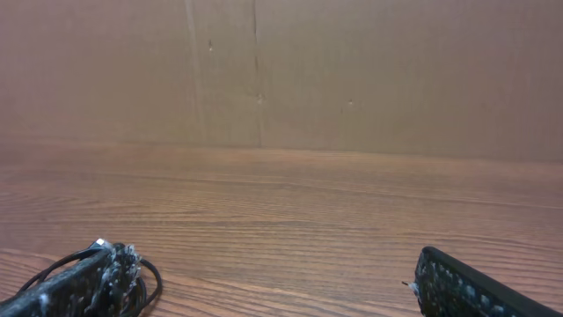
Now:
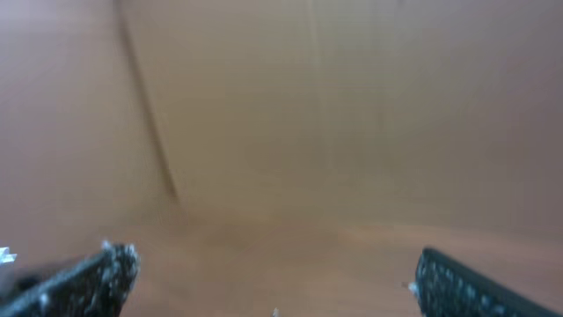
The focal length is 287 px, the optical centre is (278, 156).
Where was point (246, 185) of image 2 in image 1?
[97, 114]
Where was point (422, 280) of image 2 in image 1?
on the gripper
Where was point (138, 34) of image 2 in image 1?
out of view
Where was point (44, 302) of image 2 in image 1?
on the gripper
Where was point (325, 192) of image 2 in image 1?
[197, 117]
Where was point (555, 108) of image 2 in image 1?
[418, 12]
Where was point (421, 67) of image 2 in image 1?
out of view
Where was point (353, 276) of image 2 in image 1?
[219, 195]
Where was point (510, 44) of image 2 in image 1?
out of view
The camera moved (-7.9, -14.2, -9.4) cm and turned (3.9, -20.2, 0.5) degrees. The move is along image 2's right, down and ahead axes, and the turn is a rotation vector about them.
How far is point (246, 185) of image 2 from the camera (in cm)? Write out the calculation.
Same point in image 1: (97, 114)
Lens distortion: small
With the camera's turn undone = (97, 114) rotated by (-3.9, 20.2, -0.5) degrees = (217, 139)
Shift in y = 139 − 185 = -46 px
Pixels from centre = 139 − 156 = -17 px
Depth = (focal length × move down − pixels from centre × move ahead) ÷ shift = (287 × (-14.2) − (-17) × (-9.4)) ÷ (-46) = (-4075.4 − 159.8) ÷ (-46) = -4235.2 ÷ (-46) = 92.1 cm
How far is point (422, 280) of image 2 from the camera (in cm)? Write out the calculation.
Same point in image 1: it moves with the camera, so can't triangulate
Depth by eye ≈ 9.2 cm
